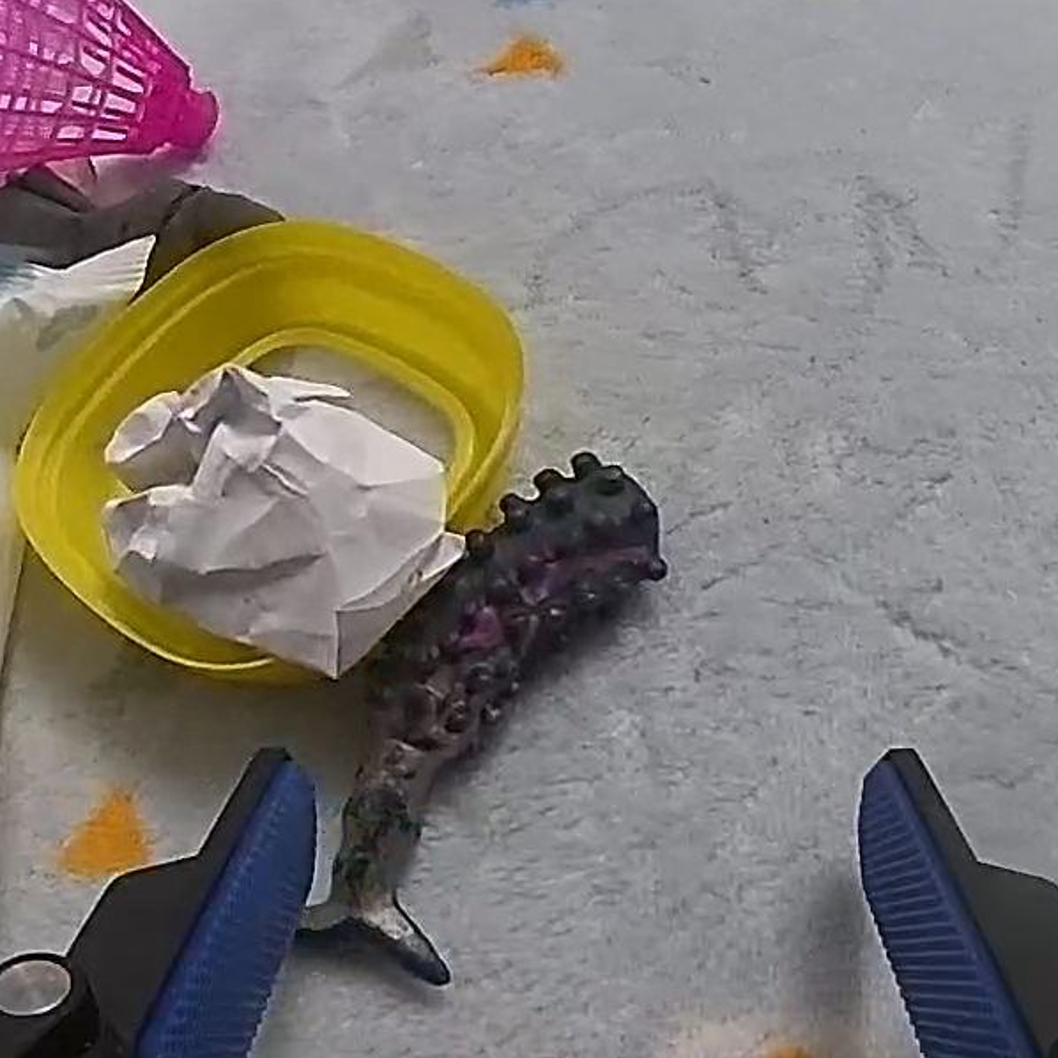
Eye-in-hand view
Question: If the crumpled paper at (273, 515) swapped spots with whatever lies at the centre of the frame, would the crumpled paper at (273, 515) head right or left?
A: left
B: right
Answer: B

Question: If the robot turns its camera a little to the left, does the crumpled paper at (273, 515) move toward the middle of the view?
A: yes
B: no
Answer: A

